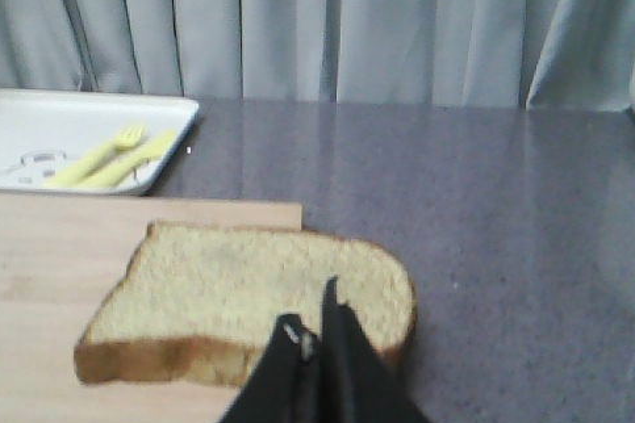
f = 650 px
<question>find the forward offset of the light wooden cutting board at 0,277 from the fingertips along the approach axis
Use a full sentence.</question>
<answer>Looking down the gripper's axis, the fingertips are behind the light wooden cutting board at 0,277 by 0.200 meters.</answer>
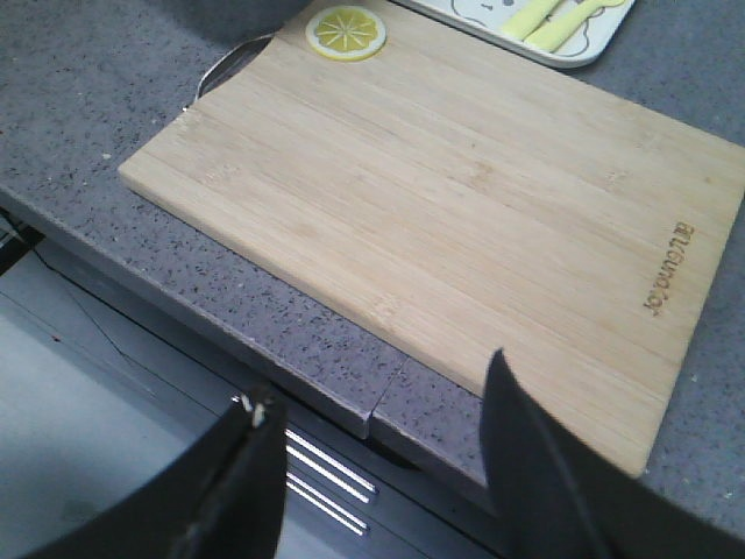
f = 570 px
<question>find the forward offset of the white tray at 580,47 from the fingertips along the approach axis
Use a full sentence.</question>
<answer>Looking down the gripper's axis, the fingertips are behind the white tray at 580,47 by 0.377 meters.</answer>
